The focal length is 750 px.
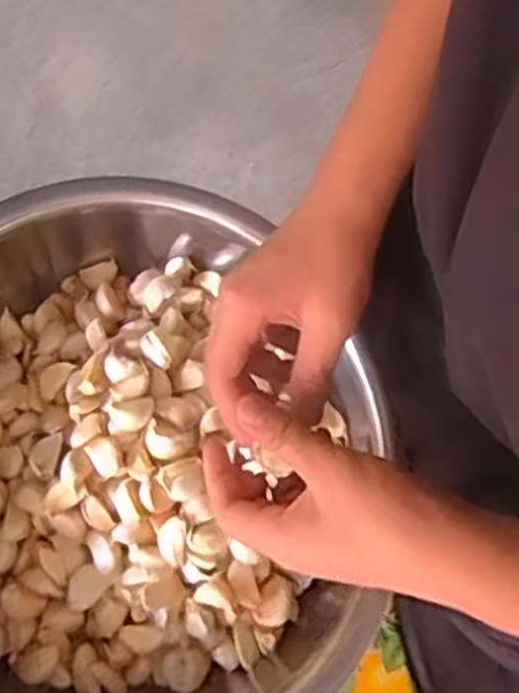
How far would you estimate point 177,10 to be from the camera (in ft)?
4.960

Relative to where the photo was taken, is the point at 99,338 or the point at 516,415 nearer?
the point at 516,415

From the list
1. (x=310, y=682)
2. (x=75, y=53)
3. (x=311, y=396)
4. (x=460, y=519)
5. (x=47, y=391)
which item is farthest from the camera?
(x=75, y=53)

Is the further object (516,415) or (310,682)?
(310,682)

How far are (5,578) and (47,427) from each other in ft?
0.337

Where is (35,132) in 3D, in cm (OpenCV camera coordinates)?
(-44.3, -42.2, 140.0)

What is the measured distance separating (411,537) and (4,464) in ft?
1.013

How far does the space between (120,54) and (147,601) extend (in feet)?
4.051

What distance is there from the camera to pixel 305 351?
448 mm

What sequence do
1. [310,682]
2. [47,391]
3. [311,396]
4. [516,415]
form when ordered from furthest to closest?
[47,391]
[310,682]
[311,396]
[516,415]

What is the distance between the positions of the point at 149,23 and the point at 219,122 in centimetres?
27.5

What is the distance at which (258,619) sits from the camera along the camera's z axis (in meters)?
0.552

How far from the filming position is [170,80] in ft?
4.865

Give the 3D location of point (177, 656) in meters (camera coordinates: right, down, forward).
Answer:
(-0.060, 0.202, 0.561)

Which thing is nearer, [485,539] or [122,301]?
[485,539]

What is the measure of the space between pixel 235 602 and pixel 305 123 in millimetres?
1175

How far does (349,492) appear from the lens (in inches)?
16.19

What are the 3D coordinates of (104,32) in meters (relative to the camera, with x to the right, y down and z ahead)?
(-0.326, -0.664, 1.478)

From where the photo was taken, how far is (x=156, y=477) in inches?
20.84

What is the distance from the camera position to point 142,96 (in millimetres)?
1467

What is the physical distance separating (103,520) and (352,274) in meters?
0.246

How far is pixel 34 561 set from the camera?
21.48 inches

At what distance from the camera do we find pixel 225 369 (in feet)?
1.473
